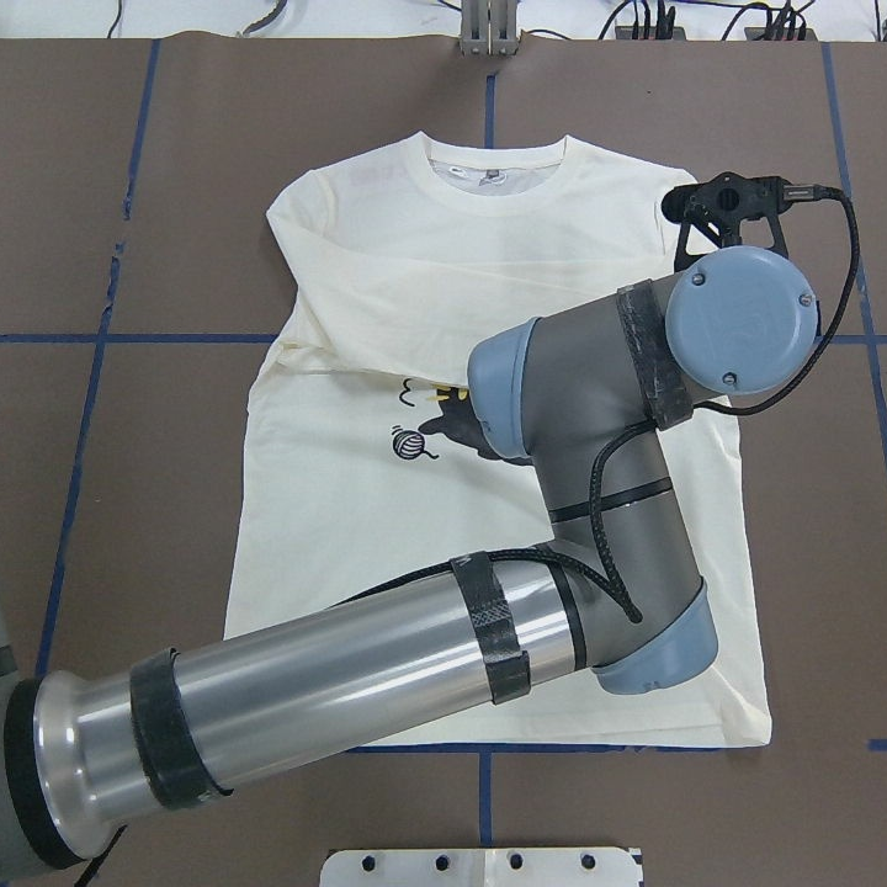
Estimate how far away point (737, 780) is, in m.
0.75
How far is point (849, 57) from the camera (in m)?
1.04
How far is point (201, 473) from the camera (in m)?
0.85
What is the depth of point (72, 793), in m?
0.41
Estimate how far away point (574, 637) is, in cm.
46.4
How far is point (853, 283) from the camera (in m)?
0.94
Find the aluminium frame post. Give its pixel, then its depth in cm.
(488, 27), 98.9 cm
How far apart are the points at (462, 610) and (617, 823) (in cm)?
38.5
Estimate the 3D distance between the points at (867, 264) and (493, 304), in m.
0.41
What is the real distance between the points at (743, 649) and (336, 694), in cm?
46.3
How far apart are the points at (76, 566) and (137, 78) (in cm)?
58.7
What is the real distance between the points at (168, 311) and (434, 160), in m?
0.34
